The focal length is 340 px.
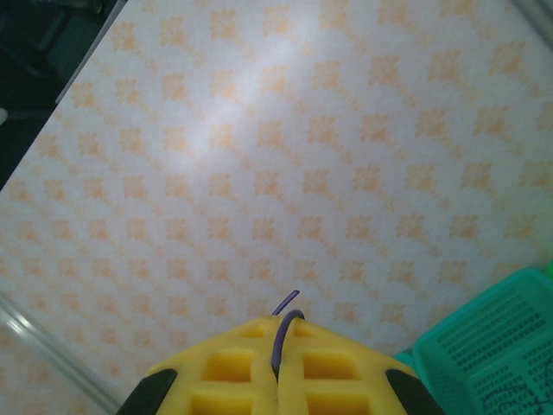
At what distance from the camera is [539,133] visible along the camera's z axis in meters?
0.550

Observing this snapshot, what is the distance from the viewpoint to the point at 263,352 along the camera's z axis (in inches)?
2.78

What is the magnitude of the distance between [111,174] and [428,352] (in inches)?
28.31

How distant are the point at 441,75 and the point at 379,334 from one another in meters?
0.509

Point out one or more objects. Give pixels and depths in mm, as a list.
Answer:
- patterned wall (259, 173): 648 mm

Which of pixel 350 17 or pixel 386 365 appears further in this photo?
pixel 350 17

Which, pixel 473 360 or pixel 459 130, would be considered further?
pixel 473 360

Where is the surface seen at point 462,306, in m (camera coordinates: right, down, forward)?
(0.358, 0.199, 0.656)

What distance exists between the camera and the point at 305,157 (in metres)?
0.624

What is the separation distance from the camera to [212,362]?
7.0 centimetres

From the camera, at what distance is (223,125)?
0.630m

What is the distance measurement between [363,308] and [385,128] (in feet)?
1.187

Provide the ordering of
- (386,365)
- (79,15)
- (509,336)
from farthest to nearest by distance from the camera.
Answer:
1. (79,15)
2. (509,336)
3. (386,365)

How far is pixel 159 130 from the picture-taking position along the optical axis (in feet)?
2.132

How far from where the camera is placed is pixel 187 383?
0.059 meters

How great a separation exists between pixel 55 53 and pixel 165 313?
179.1 cm

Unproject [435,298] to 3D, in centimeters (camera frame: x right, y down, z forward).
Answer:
(30.7, 18.5, 66.1)

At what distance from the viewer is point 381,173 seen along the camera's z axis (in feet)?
2.003
